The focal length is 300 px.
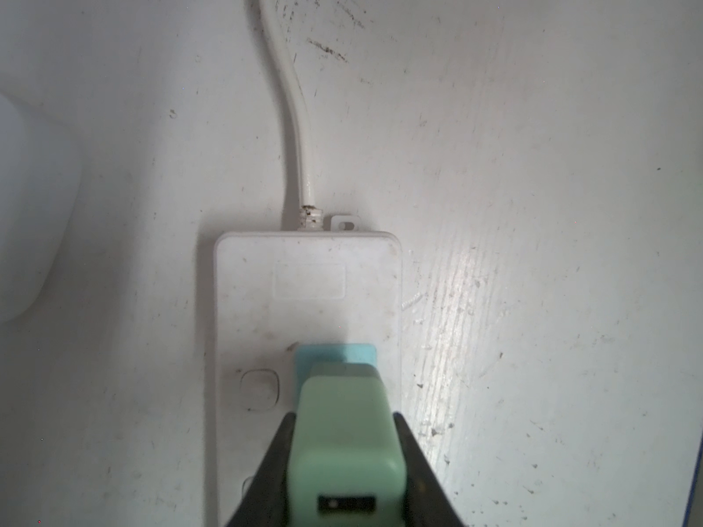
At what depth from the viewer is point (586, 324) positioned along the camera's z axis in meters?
0.170

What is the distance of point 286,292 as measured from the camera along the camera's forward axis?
0.397 ft

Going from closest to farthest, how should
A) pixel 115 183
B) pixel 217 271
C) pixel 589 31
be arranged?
pixel 217 271
pixel 115 183
pixel 589 31

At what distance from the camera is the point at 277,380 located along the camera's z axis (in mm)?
123

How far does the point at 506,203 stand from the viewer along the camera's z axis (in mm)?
161

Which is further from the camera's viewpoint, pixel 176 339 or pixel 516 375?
pixel 516 375

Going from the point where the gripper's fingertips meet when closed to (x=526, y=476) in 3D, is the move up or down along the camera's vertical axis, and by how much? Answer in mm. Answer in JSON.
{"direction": "down", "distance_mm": 62}

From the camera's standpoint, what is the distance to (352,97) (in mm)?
149

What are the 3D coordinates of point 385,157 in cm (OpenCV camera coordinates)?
(1.7, -5.2, 15.3)

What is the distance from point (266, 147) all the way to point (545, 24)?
161 mm

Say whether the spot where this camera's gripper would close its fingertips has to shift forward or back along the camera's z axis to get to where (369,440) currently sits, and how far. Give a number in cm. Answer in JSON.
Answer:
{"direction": "back", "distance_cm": 3.0}

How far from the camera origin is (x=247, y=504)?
0.062 m

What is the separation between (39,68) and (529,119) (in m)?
0.244

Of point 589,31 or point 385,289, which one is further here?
point 589,31

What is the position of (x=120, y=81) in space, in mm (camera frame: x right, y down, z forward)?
(-111, -82, 137)

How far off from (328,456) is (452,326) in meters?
0.116

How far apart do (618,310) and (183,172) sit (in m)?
0.243

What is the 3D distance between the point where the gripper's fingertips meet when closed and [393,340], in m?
0.042

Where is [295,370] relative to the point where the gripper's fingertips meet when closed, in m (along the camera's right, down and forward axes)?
(-0.020, -0.008, 0.028)

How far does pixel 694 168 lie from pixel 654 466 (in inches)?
6.35

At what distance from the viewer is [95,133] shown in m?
0.137

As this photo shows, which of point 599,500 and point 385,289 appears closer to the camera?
point 385,289

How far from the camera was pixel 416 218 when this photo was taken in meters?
0.156

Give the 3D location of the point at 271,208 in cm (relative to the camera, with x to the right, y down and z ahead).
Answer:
(-4.1, -2.6, 14.7)

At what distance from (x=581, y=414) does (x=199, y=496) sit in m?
0.211

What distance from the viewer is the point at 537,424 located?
0.170 m

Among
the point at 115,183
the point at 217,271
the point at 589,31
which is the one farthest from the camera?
the point at 589,31
